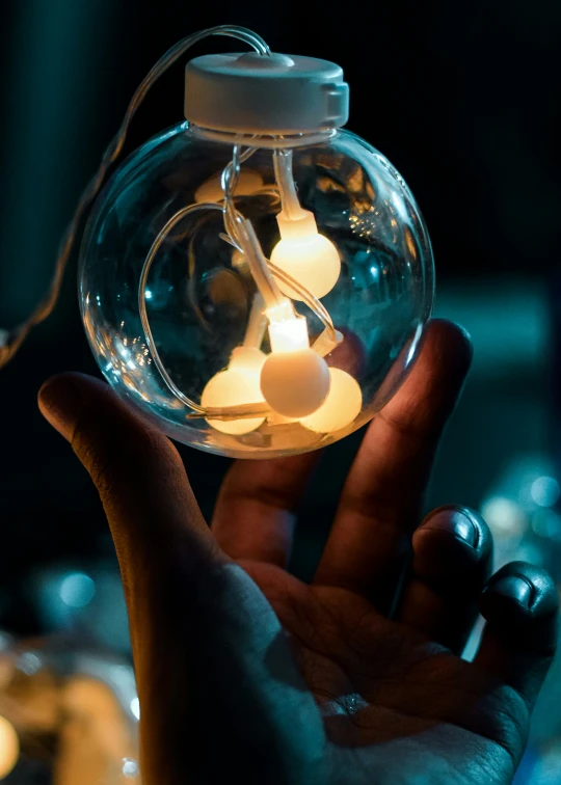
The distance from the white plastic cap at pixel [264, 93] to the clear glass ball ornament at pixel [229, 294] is forty-eight millimetres.
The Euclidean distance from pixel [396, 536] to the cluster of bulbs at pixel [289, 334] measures ninety-one millimetres.
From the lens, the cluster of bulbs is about three hundred twenty-nine millimetres away.
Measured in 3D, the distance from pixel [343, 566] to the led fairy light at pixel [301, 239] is one hundred nine millimetres.
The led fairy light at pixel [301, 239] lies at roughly three hundred thirty millimetres from the camera.
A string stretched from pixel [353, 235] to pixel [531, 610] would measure one hundred five millimetres.
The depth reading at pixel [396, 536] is three hundred ninety-seven millimetres.
